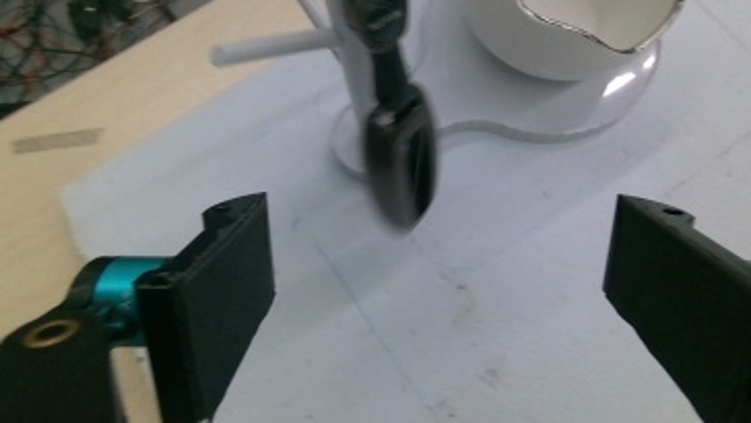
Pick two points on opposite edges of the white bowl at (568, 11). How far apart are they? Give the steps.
True size ≈ 12.0 cm
Edge pixels: (465, 15), (675, 15)
Apparent size = 675 - 465 = 210 px
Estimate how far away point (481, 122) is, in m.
0.30
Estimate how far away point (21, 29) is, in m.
1.03
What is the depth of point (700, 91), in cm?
31.7
